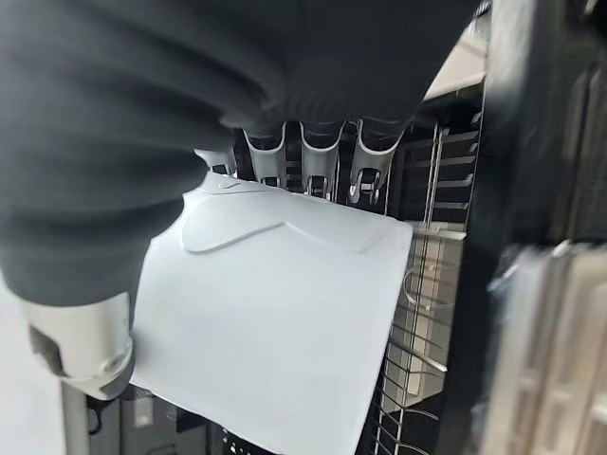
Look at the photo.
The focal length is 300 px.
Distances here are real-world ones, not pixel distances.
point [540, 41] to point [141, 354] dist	0.149 m
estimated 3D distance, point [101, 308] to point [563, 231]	0.132 m
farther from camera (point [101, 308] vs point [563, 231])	point [563, 231]
